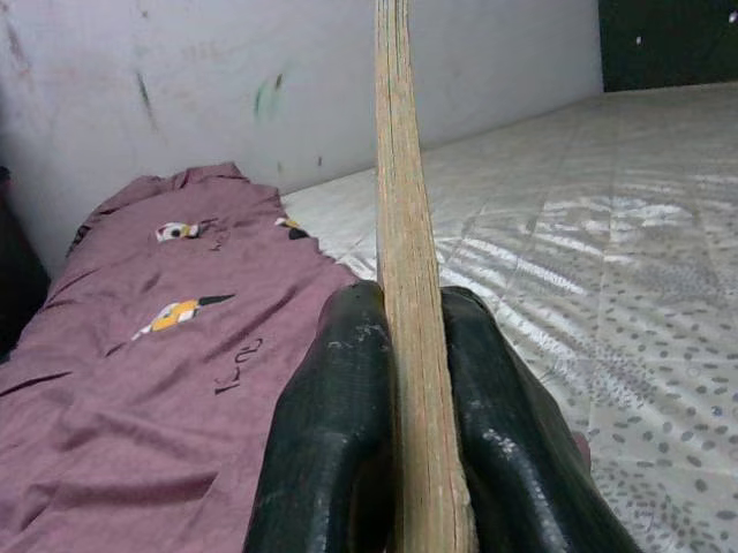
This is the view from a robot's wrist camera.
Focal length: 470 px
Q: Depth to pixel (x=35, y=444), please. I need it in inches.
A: 16.0 inches
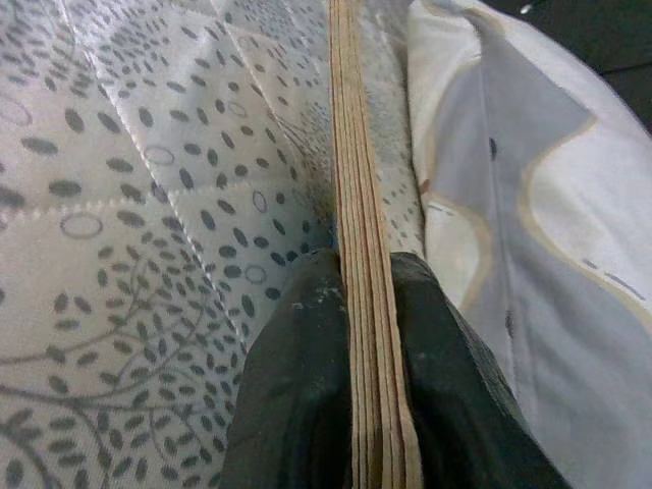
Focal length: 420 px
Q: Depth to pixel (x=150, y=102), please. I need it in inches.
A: 5.6 inches
